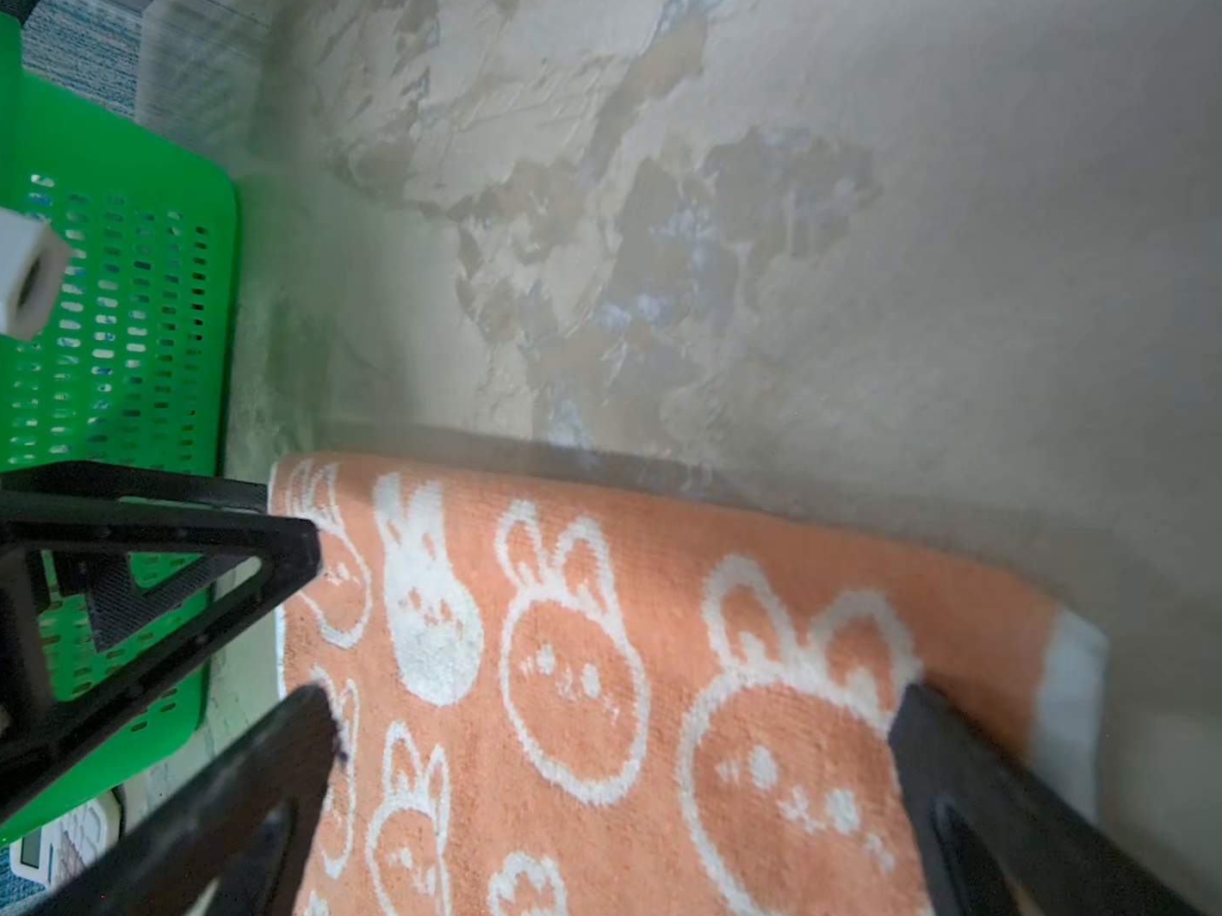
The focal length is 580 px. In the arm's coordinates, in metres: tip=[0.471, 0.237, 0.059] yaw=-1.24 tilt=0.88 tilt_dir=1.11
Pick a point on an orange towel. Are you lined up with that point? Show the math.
Orange towel: pixel (615, 676)
Going straight down, the gripper lands at: (709, 672)
Error right in the picture ≈ -0.027 m
Error up in the picture ≈ -0.007 m
Picture right, in the arm's axes = (cos(yaw), sin(yaw)) = (cos(-1.24), sin(-1.24)) = (0.325, -0.946)
Picture up, in the arm's axes = (-sin(yaw), cos(yaw)) = (0.946, 0.325)
Move = error right × picture right + error up × picture up = -0.027 × (0.325, -0.946) + (-0.007) × (0.946, 0.325) = (-0.015, 0.023) m
Target = tip + move = (0.471, 0.237) + (-0.015, 0.023) = (0.456, 0.260) m
Distance to move = √((-0.015)² + 0.023²) = 0.027 m
Lined up (within 0.02 m)? 0.027 ≥ 0.02, so no
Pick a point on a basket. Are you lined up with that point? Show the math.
Basket: pixel (109, 393)
Going straight down, the gripper lands at: (709, 672)
Error right in the picture ≈ -0.285 m
Error up in the picture ≈ 0.070 m
Picture right, in the arm's axes = (cos(yaw), sin(yaw)) = (cos(-1.24), sin(-1.24)) = (0.325, -0.946)
Picture up, in the arm's axes = (-sin(yaw), cos(yaw)) = (0.946, 0.325)
Move = error right × picture right + error up × picture up = -0.285 × (0.325, -0.946) + 0.070 × (0.946, 0.325) = (-0.026, 0.292) m
Target = tip + move = (0.471, 0.237) + (-0.026, 0.292) = (0.445, 0.529) m
Distance to move = √((-0.026)² + 0.292²) = 0.293 m
Lined up (within 0.02 m)? 0.293 ≥ 0.02, so no
